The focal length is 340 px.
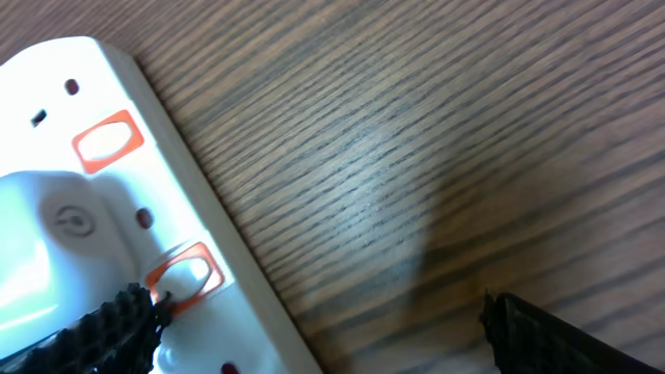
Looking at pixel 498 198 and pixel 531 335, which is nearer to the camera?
pixel 531 335

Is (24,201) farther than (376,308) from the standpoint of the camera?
No

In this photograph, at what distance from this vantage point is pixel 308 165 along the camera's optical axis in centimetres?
12.1

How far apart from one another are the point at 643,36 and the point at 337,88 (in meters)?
0.092

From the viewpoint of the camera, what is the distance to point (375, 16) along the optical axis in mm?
116

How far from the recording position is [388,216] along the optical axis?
113 mm

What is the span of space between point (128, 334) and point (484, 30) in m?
0.133

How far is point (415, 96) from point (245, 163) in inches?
2.57

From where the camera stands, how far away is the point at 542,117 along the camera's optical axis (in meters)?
0.103

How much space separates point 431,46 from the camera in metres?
0.111

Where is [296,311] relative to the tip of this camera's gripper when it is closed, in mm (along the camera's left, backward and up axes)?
(11, -25, -10)

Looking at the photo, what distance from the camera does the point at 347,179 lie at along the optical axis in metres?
0.117

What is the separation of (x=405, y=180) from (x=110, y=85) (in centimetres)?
10.9

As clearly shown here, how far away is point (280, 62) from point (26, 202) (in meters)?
0.086

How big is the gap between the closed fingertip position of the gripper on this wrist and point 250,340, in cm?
2.7

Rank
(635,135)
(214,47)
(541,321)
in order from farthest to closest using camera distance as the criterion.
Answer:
(214,47) > (635,135) > (541,321)

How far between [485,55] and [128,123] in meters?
0.122

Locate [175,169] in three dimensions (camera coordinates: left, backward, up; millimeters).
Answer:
(53, -115, 5)

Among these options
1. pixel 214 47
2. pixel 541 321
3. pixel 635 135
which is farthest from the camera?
pixel 214 47

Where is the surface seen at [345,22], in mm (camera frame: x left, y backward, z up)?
(-6, -119, 58)

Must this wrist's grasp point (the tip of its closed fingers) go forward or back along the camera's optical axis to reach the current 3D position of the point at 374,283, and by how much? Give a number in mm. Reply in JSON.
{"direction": "forward", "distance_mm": 19}

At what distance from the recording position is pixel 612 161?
0.098 meters

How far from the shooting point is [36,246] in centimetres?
7.8

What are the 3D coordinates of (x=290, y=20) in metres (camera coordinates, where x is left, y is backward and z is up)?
(0.014, -0.124, 0.061)

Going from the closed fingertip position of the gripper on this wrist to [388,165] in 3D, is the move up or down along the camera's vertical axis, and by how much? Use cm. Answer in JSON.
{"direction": "up", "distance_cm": 4.2}

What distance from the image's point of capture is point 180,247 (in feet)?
0.350

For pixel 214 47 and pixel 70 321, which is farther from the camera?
pixel 214 47
